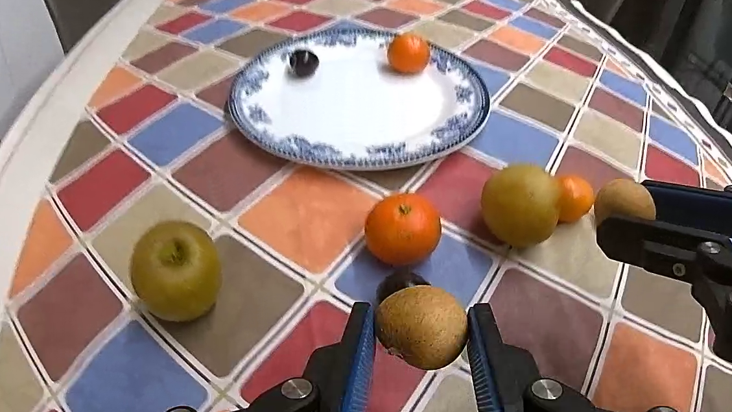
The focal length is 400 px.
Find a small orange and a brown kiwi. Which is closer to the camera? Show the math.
Small orange: pixel (408, 52), depth ≈ 33.8 cm
Brown kiwi: pixel (421, 326), depth ≈ 10.6 cm
Comparison: 10.6 < 33.8
Answer: brown kiwi
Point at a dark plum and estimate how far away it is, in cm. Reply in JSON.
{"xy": [303, 62], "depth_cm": 32.2}
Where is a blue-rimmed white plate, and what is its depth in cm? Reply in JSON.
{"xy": [361, 137], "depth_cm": 28.5}
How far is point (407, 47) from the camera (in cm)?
33.8
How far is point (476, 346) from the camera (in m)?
0.102
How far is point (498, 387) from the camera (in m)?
0.081
